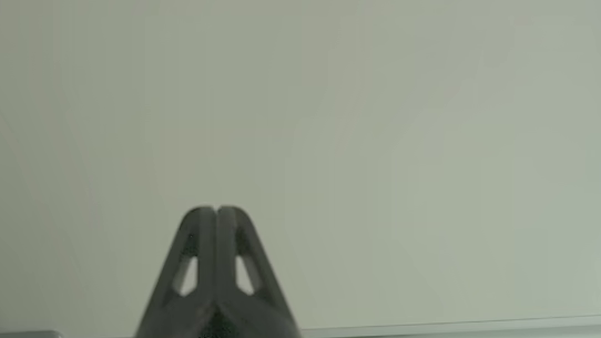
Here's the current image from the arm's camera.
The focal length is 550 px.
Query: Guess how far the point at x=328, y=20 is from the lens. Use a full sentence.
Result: The point at x=328, y=20 has a depth from the camera of 62 cm.
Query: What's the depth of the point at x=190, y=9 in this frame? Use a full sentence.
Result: In camera coordinates, the point at x=190, y=9 has a depth of 59 cm.
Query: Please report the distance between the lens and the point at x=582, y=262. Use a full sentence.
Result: Measured from the camera, the point at x=582, y=262 is 88 cm away.
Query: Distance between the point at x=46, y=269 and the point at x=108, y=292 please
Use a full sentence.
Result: Between the point at x=46, y=269 and the point at x=108, y=292, the distance is 10 cm.
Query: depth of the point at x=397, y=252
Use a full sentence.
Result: The distance between the camera and the point at x=397, y=252 comes out to 83 cm.
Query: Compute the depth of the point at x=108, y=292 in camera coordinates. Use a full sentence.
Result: The depth at the point at x=108, y=292 is 80 cm.
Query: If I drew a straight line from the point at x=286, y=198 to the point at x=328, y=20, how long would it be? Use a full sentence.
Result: The point at x=328, y=20 lies at a distance from the point at x=286, y=198 of about 25 cm.
